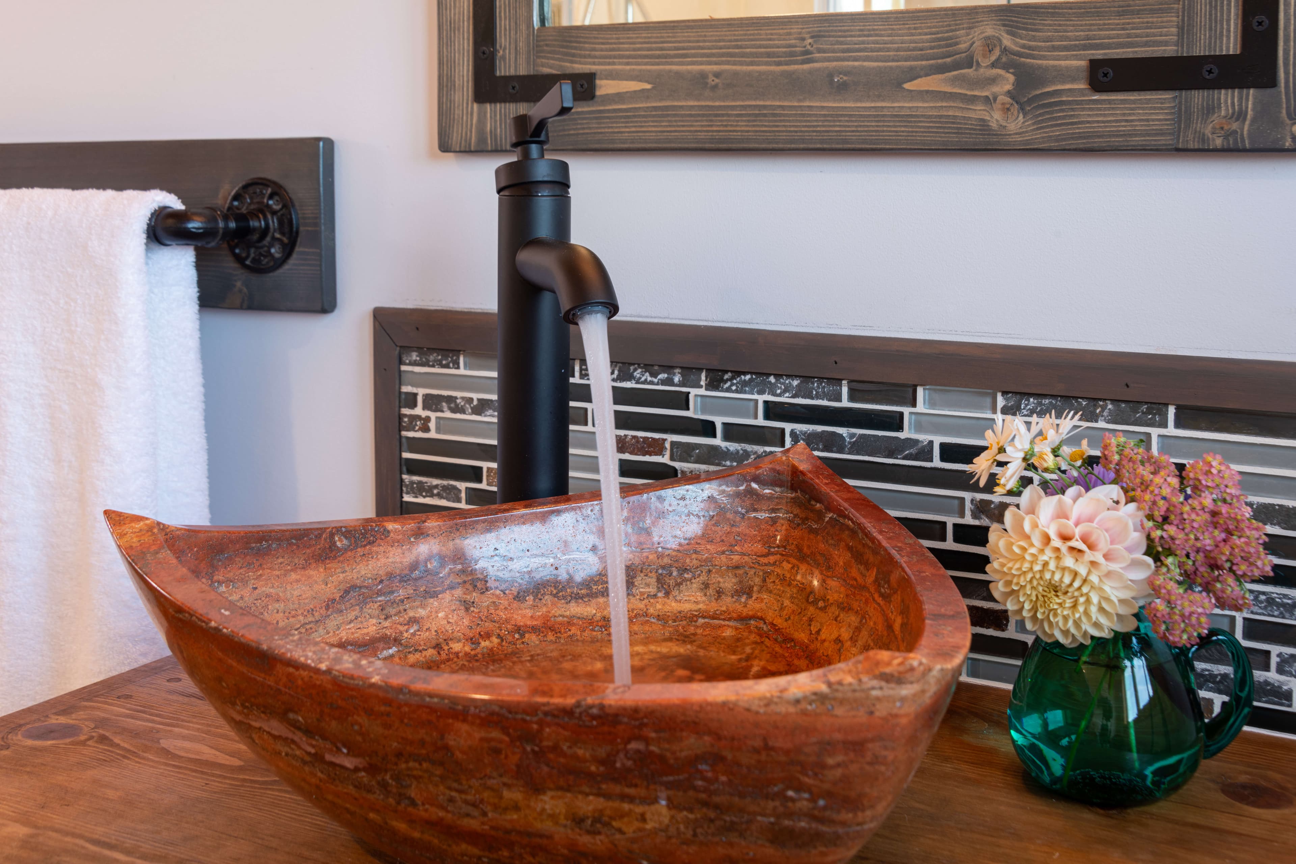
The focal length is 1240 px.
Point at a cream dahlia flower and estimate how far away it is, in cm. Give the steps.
Position in the image: (1071, 562)
Edge pixels: (990, 562), (1151, 564)
Size in the image = sqrt((1151 - 990)^2 + (564 - 562)^2) = 161 px
Physical size: about 8.8 cm
Depth = focal length * physical size / size in the image = 1240 * 8.8 / 161 = 67.8 cm
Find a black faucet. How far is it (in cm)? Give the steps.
Position in the image: (538, 307)
Edge pixels: (534, 497), (546, 93)
Size in the image = sqrt((546 - 534)^2 + (497 - 93)^2) = 404 px
Physical size: about 26.0 cm
Depth = focal length * physical size / size in the image = 1240 * 26.0 / 404 = 79.8 cm
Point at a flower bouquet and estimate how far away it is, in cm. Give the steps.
Position in the image: (1116, 604)
Edge pixels: (1077, 417), (1139, 802)
Size in the image = sqrt((1139 - 1077)^2 + (802 - 417)^2) = 390 px
Physical size: about 21.5 cm
Depth = focal length * physical size / size in the image = 1240 * 21.5 / 390 = 68.4 cm
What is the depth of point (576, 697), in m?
0.501
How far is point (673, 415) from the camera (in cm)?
96.7
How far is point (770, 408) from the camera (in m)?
0.936
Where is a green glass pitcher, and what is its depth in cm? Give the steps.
Position in the image: (1120, 714)
Edge pixels: (1011, 729), (1249, 698)
Size in the image = sqrt((1249 - 1011)^2 + (729 - 698)^2) = 240 px
Physical size: about 13.3 cm
Depth = focal length * physical size / size in the image = 1240 * 13.3 / 240 = 68.7 cm
